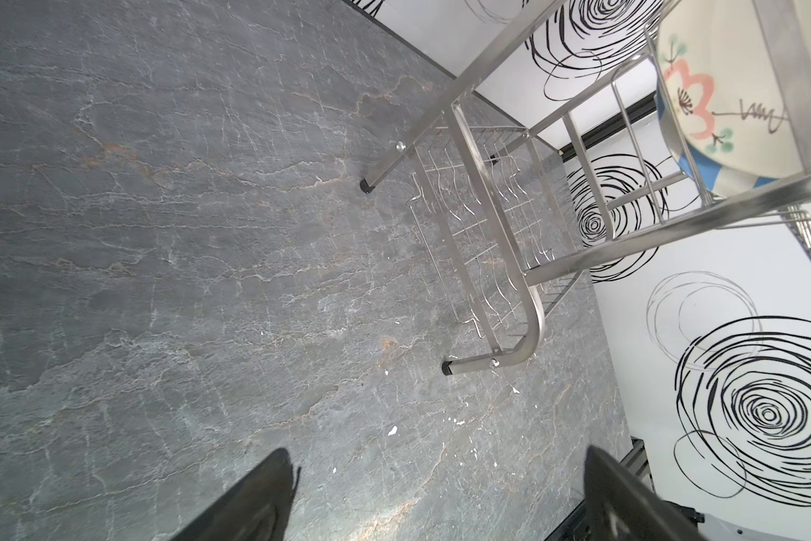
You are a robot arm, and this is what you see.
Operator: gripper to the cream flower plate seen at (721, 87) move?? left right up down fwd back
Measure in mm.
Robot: Right: 215mm, up: 106mm, forward: 208mm
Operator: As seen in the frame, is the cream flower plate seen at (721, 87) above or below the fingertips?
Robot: Above
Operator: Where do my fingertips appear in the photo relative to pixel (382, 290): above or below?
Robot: Below
